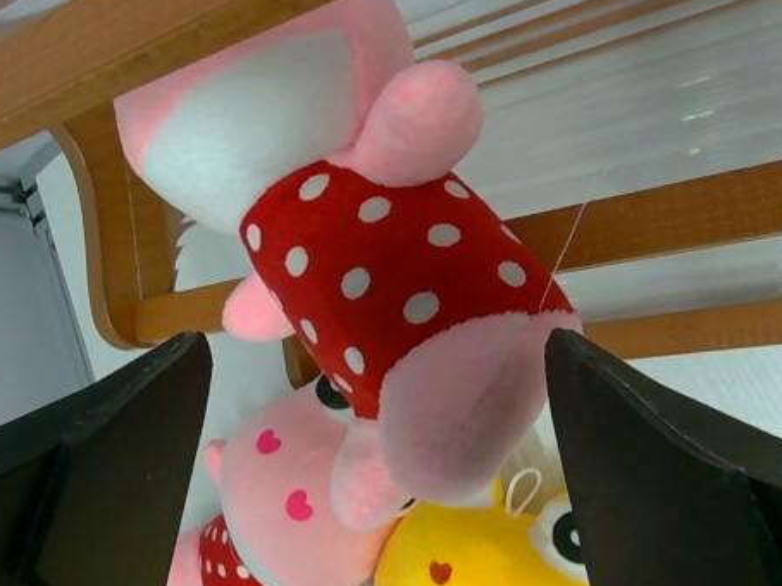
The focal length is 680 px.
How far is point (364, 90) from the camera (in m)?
0.178
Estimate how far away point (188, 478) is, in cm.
13.3
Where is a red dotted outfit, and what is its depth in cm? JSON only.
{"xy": [371, 266], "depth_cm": 16.7}
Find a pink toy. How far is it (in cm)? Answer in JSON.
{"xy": [276, 555], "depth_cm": 35.1}
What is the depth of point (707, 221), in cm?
19.1
